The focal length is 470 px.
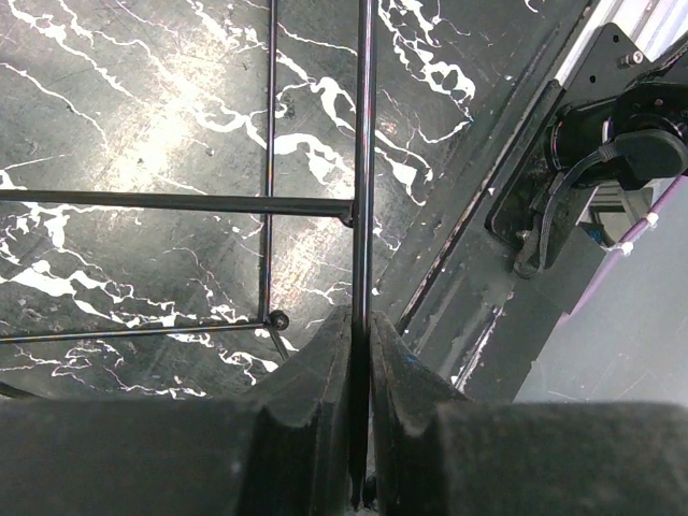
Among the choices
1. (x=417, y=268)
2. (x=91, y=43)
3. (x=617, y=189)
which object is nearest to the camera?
(x=91, y=43)

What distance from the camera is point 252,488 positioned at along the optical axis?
1.28 inches

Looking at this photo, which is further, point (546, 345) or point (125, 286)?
point (546, 345)

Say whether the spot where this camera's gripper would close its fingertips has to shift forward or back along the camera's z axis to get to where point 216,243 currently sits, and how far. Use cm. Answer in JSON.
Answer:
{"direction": "forward", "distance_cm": 15.3}

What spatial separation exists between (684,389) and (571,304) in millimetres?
176

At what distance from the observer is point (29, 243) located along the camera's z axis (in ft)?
0.896

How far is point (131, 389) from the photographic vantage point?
0.296m

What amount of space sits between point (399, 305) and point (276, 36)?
202 millimetres

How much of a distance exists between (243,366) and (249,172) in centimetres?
12.8

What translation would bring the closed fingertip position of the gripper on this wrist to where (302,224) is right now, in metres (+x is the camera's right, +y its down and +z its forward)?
(-0.033, -0.042, 0.169)

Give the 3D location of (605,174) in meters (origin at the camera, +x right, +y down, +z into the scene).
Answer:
(0.182, -0.058, 0.313)

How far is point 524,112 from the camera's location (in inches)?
14.13

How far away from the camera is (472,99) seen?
0.344 metres

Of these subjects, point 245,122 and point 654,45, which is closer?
point 245,122

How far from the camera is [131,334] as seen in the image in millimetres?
293

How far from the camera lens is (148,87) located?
28.3 cm

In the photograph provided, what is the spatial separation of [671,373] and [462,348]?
0.775ft

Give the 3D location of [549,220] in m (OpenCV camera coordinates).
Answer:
(0.163, -0.029, 0.360)

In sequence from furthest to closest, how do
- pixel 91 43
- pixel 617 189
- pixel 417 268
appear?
pixel 617 189, pixel 417 268, pixel 91 43

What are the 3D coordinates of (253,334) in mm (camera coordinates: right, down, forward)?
(-60, 52, 315)

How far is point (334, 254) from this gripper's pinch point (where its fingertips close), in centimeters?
17.9

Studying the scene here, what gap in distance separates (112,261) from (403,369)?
247 millimetres

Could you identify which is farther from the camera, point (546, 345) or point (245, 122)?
point (546, 345)

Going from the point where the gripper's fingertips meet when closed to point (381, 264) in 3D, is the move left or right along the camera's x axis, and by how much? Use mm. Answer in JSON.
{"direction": "right", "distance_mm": 22}

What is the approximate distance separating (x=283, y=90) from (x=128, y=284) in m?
0.156

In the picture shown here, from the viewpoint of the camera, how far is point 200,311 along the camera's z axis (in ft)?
0.996

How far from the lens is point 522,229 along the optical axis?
0.364m
